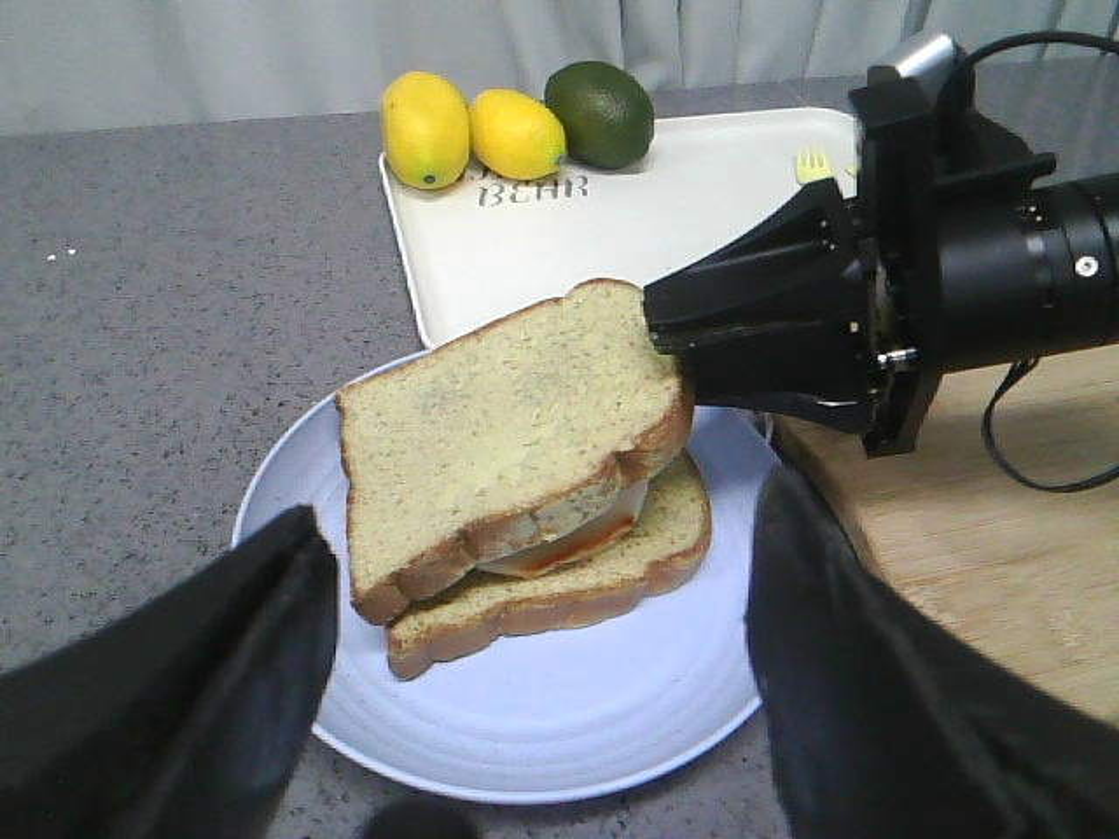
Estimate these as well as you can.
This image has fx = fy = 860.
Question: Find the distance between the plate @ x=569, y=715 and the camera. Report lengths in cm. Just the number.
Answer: 30.5

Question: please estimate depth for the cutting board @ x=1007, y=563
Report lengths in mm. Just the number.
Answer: 345

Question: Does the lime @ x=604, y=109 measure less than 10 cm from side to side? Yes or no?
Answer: yes

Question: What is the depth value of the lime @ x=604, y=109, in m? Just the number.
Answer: 0.586

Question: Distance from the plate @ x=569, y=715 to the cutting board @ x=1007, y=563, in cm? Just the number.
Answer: 18.5

